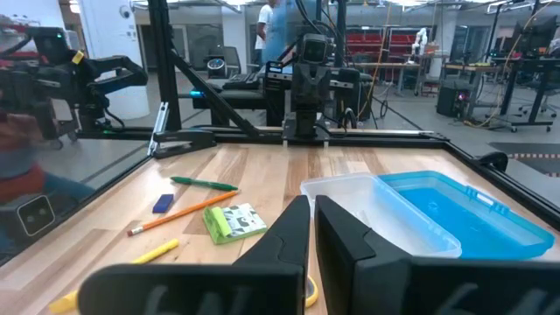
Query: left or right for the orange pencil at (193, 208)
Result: My answer: left.
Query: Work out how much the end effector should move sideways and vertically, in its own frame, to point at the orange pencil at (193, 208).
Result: The gripper should go 152 mm to the left and 172 mm down.
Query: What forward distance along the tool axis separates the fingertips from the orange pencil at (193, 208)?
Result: The orange pencil at (193, 208): 290 mm.
